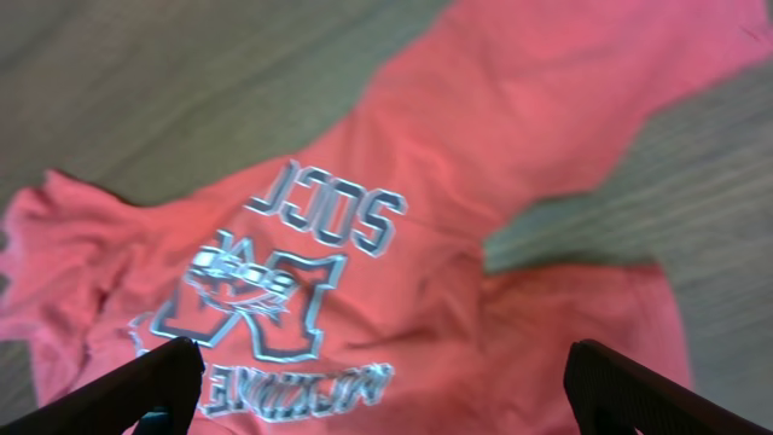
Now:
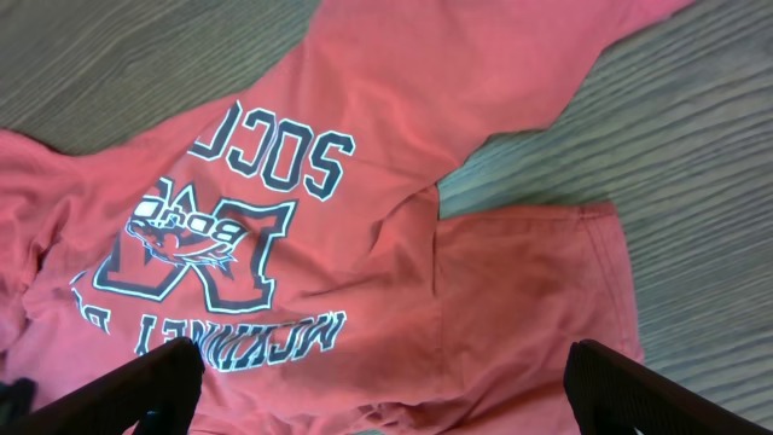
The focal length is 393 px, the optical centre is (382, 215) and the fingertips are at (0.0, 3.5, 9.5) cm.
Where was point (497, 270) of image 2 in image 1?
[543, 328]
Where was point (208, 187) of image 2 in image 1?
[263, 240]
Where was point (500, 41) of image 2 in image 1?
[544, 111]
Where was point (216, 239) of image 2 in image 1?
[268, 290]
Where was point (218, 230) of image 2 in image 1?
[270, 281]
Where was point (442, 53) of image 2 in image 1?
[489, 122]
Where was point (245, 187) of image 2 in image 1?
[298, 241]
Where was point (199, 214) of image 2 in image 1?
[253, 265]
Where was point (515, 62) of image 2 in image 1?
[558, 130]
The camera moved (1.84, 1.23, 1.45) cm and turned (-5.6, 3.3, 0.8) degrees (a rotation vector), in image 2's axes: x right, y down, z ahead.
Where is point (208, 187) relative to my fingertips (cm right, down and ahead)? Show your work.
Same point in image 1: (263, 240)
Lens distortion: small
With the camera's turn undone = (263, 240) rotated by (5.6, -3.3, -0.8) degrees = (238, 204)
Parallax in x = 238 - 208 = 30 px
Pixels from centre = 238 - 382 = -144 px
Depth = (focal length * move right - pixels from centre * move ahead) / parallax = (393 * 1.84 - (-144) * 1.45) / 30 = (723.12 - (-208.8)) / 30 = 931.92 / 30 = 31.1 cm
Right of the camera = (x - centre x) * depth / focal length = (208 - 382) * 31.1 / 393 = -13.8 cm
Down from the camera = (y - centre y) * depth / focal length = (187 - 215) * 31.1 / 393 = -2.2 cm
From the fingertips = (right, down, depth) - fingertips = (-13.8, -2.2, 31.1) - (0.0, 3.5, 9.5) = (-13.8, -5.7, 21.6) cm
Would closing now pinch that exact spot? no
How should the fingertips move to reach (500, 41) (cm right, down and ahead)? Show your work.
Same point in image 1: (544, 111)
Lens distortion: small
With the camera's turn undone = (544, 111) rotated by (5.6, -3.3, -0.8) degrees = (521, 69)
Parallax in y = 69 - 41 = 28 px
Pixels from centre = 69 - 215 = -146 px
Depth = (focal length * move down - pixels from centre * move ahead) / parallax = (393 * 1.23 - (-146) * 1.45) / 28 = (483.39 - (-211.7)) / 28 = 695.09 / 28 = 24.8 cm
Right of the camera = (x - centre x) * depth / focal length = (500 - 382) * 24.8 / 393 = 7.4 cm
Down from the camera = (y - centre y) * depth / focal length = (41 - 215) * 24.8 / 393 = -11.0 cm
From the fingertips = (right, down, depth) - fingertips = (7.4, -11.0, 24.8) - (0.0, 3.5, 9.5) = (7.4, -14.5, 15.3) cm
Would closing now pinch that exact spot? no
